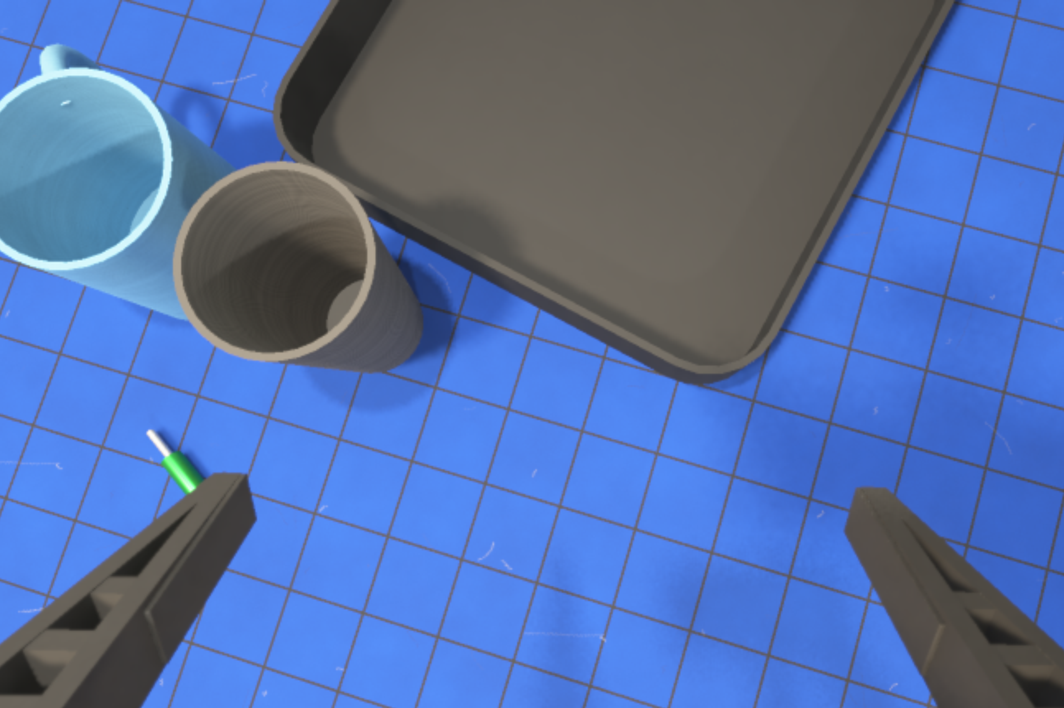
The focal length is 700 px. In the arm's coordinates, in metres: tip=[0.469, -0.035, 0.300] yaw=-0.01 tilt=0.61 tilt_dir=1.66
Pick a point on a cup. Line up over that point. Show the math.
Cup: pixel (294, 274)
Where the gripper would land if lowered vertically: (590, 479)
Gap right in the image ~ -0.137 m
Gap up in the image ~ 0.091 m
Image right, in the arm's axes = (cos(yaw), sin(yaw)) = (cos(-0.01), sin(-0.01)) = (1.000, -0.010)
Image up, in the arm's axes = (-sin(yaw), cos(yaw)) = (0.010, 1.000)
Move = gap right * image right + gap up * image up = -0.137 * (1.000, -0.010) + 0.091 * (0.010, 1.000) = (-0.136, 0.092) m
Target = tip + move = (0.469, -0.035) + (-0.136, 0.092) = (0.333, 0.057) m
Distance to move = sqrt((-0.136)**2 + 0.092**2) = 0.164 m
Lined up before the move (within 0.02 m)? 0.164 >= 0.02, so no
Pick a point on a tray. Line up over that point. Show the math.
Tray: pixel (611, 149)
Where the gripper would land if lowered vertically: (590, 479)
Gap right in the image ~ 0.007 m
Gap up in the image ~ 0.170 m
Image right, in the arm's axes = (cos(yaw), sin(yaw)) = (cos(-0.01), sin(-0.01)) = (1.000, -0.010)
Image up, in the arm's axes = (-sin(yaw), cos(yaw)) = (0.010, 1.000)
Move = gap right * image right + gap up * image up = 0.007 * (1.000, -0.010) + 0.170 * (0.010, 1.000) = (0.009, 0.170) m
Target = tip + move = (0.469, -0.035) + (0.009, 0.170) = (0.478, 0.135) m
Distance to move = sqrt(0.009**2 + 0.170**2) = 0.170 m
Lined up before the move (within 0.02 m)? 0.170 >= 0.02, so no
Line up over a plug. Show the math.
Plug: pixel (177, 465)
Where the gripper would land if lowered vertically: (590, 479)
Gap right in the image ~ -0.204 m
Gap up in the image ~ 0.002 m
Image right, in the arm's axes = (cos(yaw), sin(yaw)) = (cos(-0.01), sin(-0.01)) = (1.000, -0.010)
Image up, in the arm's axes = (-sin(yaw), cos(yaw)) = (0.010, 1.000)
Move = gap right * image right + gap up * image up = -0.204 * (1.000, -0.010) + 0.002 * (0.010, 1.000) = (-0.204, 0.004) m
Target = tip + move = (0.469, -0.035) + (-0.204, 0.004) = (0.265, -0.031) m
Distance to move = sqrt((-0.204)**2 + 0.004**2) = 0.204 m
Lined up before the move (within 0.02 m)? 0.204 >= 0.02, so no
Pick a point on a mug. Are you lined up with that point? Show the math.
Mug: pixel (89, 180)
Where the gripper would land if lowered vertically: (590, 479)
Gap right in the image ~ -0.239 m
Gap up in the image ~ 0.136 m
Image right, in the arm's axes = (cos(yaw), sin(yaw)) = (cos(-0.01), sin(-0.01)) = (1.000, -0.010)
Image up, in the arm's axes = (-sin(yaw), cos(yaw)) = (0.010, 1.000)
Move = gap right * image right + gap up * image up = -0.239 * (1.000, -0.010) + 0.136 * (0.010, 1.000) = (-0.238, 0.138) m
Target = tip + move = (0.469, -0.035) + (-0.238, 0.138) = (0.231, 0.103) m
Distance to move = sqrt((-0.238)**2 + 0.138**2) = 0.275 m
Lined up (within 0.02 m)? 0.275 >= 0.02, so no
